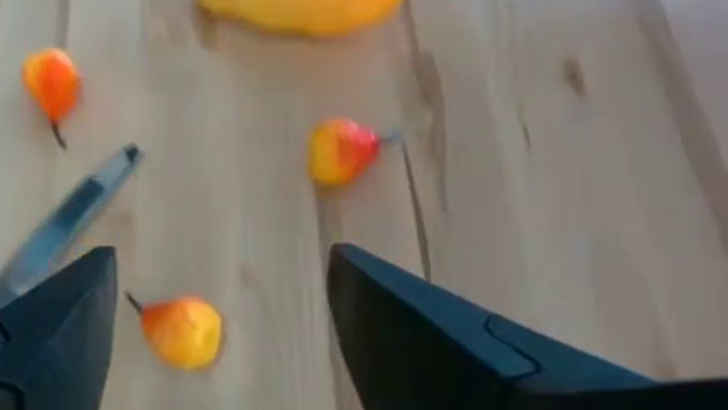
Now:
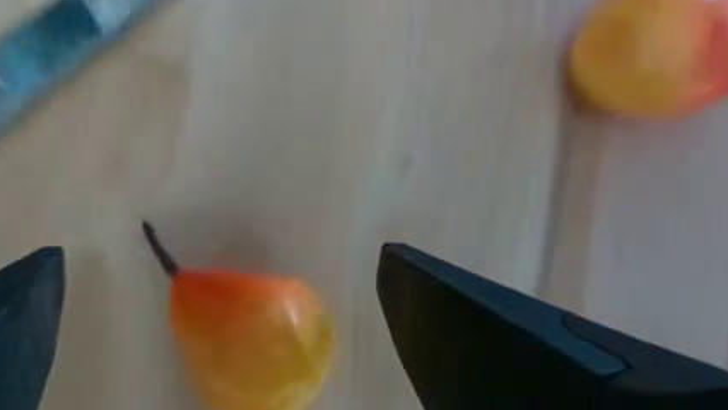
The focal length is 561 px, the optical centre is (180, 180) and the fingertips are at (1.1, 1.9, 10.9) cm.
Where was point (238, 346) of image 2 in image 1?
[170, 332]
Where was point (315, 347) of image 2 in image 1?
[205, 328]
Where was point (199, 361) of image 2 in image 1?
[155, 343]
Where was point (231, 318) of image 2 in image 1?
[166, 321]
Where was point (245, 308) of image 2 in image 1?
[172, 316]
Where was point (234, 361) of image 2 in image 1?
[170, 340]
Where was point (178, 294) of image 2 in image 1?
[143, 318]
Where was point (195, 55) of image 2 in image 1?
[136, 205]
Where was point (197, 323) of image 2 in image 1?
[152, 328]
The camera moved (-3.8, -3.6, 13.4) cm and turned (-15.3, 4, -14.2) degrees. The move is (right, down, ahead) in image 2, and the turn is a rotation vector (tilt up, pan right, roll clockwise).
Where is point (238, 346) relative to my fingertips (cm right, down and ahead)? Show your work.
Match in image 1: (170, 332)
Lens distortion: small
Corrected for the turn = (170, 332) rotated by (15.3, -4, 14.2) degrees = (114, 169)
Parallax in y = 169 - 346 = -177 px
Pixels from centre = 169 - 180 = -11 px
Depth = (focal length * move down - pixels from centre * move ahead) / parallax = (561 * (-3.6) - (-11) * 13.4) / (-177) = (-2019.6 - (-147.4)) / (-177) = -1872.2 / (-177) = 10.6 cm
Right of the camera = (x - centre x) * depth / focal length = (238 - 180) * 10.6 / 561 = 1.1 cm
Down from the camera = (y - centre y) * depth / focal length = (346 - 180) * 10.6 / 561 = 3.1 cm
Offset = (right, down, depth) - fingertips = (1.1, 3.1, 10.6) - (1.1, 1.9, 10.9) = (0.0, 1.2, -0.3) cm
Between the fingers? maybe
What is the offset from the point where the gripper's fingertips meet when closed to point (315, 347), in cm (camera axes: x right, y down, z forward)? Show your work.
Match in image 1: (205, 328)
Lens distortion: small
Corrected for the turn = (205, 328) rotated by (15.3, -4, 14.2) degrees = (148, 173)
Parallax in y = 173 - 347 = -174 px
Pixels from centre = 173 - 180 = -7 px
Depth = (focal length * move down - pixels from centre * move ahead) / parallax = (561 * (-3.6) - (-7) * 13.4) / (-174) = (-2019.6 - (-93.8)) / (-174) = -1925.8 / (-174) = 11.1 cm
Right of the camera = (x - centre x) * depth / focal length = (315 - 180) * 11.1 / 561 = 2.7 cm
Down from the camera = (y - centre y) * depth / focal length = (347 - 180) * 11.1 / 561 = 3.3 cm
Offset = (right, down, depth) - fingertips = (2.7, 3.3, 11.1) - (1.1, 1.9, 10.9) = (1.6, 1.4, 0.2) cm
Between the fingers? maybe
